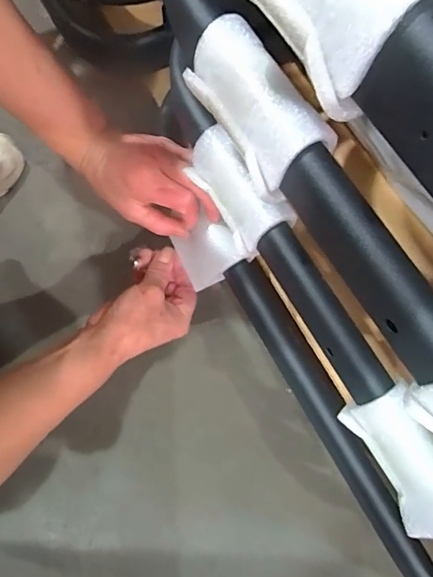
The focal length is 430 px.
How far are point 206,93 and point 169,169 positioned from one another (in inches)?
4.36

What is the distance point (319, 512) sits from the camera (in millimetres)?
441

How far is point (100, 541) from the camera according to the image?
1.418 feet

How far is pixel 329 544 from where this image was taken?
1.411ft

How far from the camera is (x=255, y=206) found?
10.85 inches

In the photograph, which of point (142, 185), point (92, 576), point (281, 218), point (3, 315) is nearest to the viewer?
point (281, 218)

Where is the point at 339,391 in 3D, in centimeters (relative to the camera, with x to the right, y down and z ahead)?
(10.3, 8.7, 35.9)

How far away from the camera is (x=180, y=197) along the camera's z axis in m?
0.331

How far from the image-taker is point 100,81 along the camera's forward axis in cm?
44.1

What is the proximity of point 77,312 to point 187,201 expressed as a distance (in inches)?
9.34

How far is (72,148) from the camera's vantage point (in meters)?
0.340

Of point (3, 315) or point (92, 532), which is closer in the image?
point (92, 532)

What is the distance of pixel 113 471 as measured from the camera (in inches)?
17.86

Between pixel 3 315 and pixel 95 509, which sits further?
pixel 3 315

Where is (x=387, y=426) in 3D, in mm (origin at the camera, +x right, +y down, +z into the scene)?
(98, 80, 244)

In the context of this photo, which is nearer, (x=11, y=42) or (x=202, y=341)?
(x=11, y=42)

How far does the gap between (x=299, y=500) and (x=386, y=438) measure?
24.0 cm

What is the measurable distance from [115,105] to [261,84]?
29.3 cm

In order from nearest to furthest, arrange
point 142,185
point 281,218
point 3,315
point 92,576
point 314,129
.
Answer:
1. point 314,129
2. point 281,218
3. point 142,185
4. point 92,576
5. point 3,315

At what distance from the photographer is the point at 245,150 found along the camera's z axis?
0.716 feet

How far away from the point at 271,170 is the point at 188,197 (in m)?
0.132

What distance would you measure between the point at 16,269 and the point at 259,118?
408 mm

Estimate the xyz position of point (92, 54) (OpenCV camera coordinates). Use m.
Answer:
(-0.123, -0.230, 0.434)
